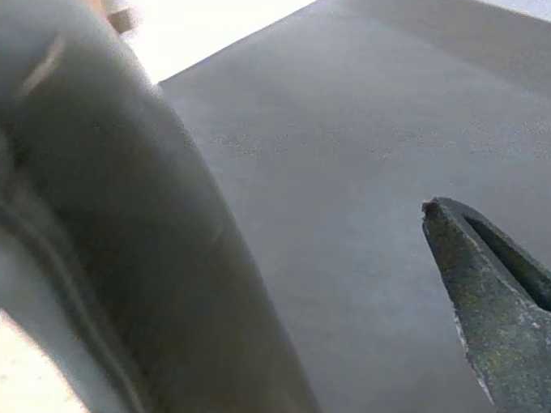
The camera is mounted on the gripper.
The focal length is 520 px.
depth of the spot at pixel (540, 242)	29.0 cm
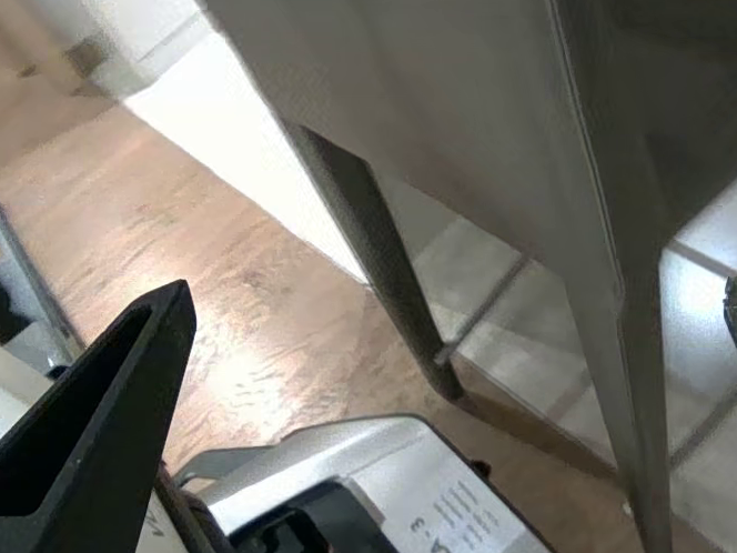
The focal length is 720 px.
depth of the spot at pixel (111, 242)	150.1 cm
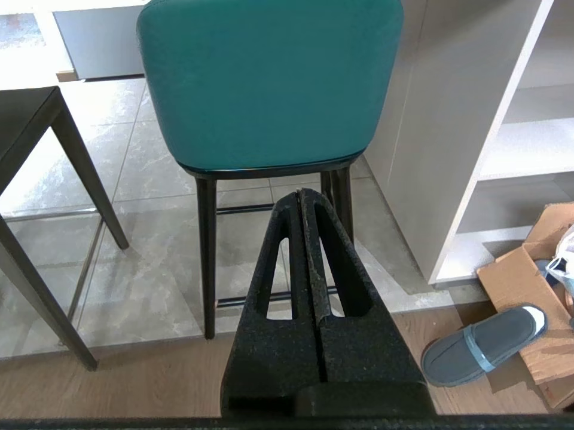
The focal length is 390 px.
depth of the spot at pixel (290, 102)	55.7 cm
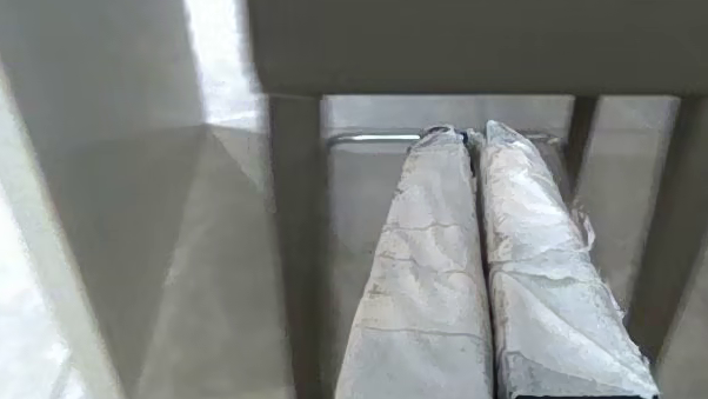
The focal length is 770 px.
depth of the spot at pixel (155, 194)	105.7 cm
